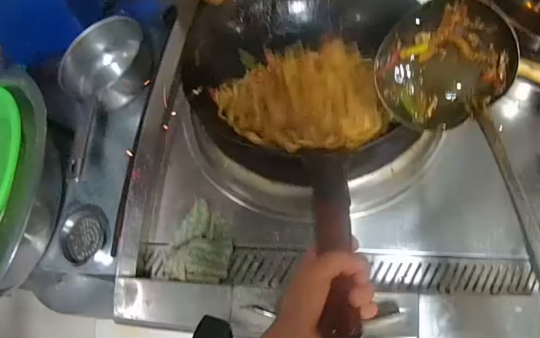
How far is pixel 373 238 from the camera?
54.2 cm

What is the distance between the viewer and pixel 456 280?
1.660 feet

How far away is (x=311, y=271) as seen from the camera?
0.33 m

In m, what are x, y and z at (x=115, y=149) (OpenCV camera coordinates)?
(-0.261, -0.041, 0.645)

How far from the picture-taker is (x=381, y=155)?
548 mm

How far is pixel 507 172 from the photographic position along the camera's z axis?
0.925 ft

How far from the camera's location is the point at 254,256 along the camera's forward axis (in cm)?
56.7

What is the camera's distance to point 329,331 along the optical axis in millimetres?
309

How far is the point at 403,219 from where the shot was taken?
0.55m

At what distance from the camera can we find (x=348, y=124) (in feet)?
1.57
